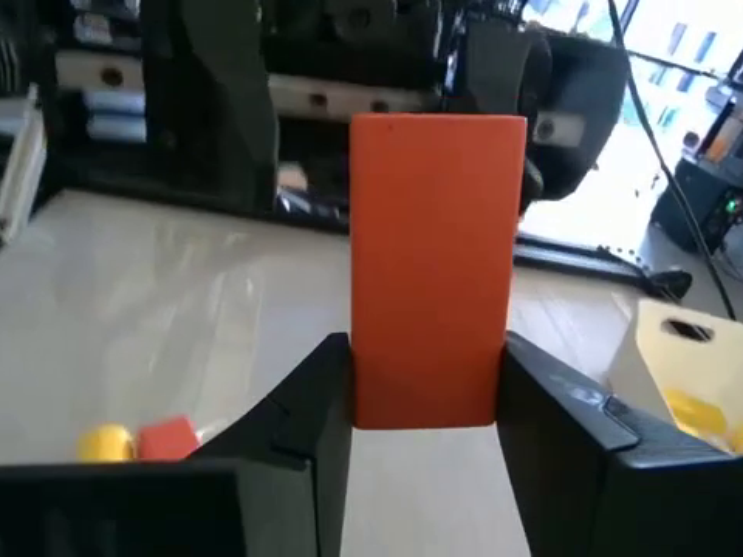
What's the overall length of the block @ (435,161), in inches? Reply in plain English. The real-world length of the block @ (435,161) comes to approximately 2.2in.
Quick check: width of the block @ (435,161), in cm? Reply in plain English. For the block @ (435,161), the width is 2.8cm.
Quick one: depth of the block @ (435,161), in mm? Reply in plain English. The distance from the camera to the block @ (435,161) is 84mm.
